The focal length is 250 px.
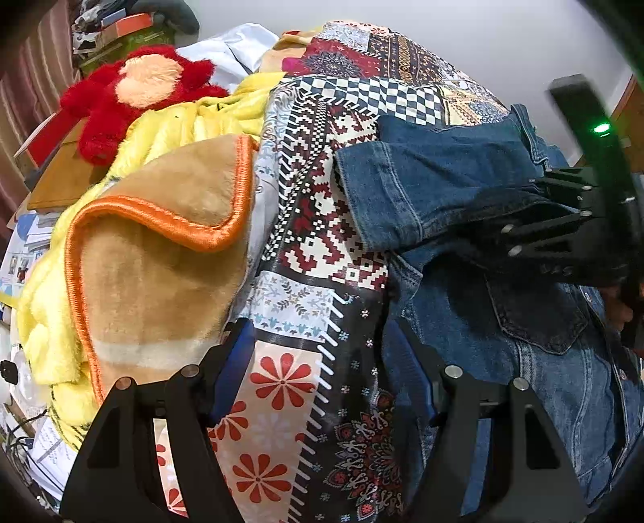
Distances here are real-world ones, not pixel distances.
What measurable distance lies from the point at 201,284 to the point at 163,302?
2.5cm

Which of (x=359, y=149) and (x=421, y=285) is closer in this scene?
(x=421, y=285)

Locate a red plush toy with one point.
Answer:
[133,93]

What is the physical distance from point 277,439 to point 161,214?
0.148 metres

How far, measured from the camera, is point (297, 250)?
0.185m

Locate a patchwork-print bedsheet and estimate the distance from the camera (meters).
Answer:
[322, 225], 0.201 meters

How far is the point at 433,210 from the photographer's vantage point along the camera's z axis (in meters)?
0.172

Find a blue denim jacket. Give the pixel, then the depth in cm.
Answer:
(503, 322), 13.8 cm

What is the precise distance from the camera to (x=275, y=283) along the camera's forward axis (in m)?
0.172

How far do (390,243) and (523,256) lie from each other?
9.6 centimetres

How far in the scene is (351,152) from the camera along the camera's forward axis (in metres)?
0.196

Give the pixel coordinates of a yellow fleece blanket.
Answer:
(193,121)

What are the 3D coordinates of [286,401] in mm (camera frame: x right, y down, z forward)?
(-24, 93, 142)

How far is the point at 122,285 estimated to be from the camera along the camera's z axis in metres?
0.086

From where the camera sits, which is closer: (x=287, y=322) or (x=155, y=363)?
(x=155, y=363)

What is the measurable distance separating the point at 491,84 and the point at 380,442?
185.2 cm

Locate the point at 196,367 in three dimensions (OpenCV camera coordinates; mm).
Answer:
(-45, 38, 73)

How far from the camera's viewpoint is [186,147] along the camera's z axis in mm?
109

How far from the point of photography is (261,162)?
0.592ft

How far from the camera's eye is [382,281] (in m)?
0.190

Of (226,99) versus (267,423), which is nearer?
(267,423)
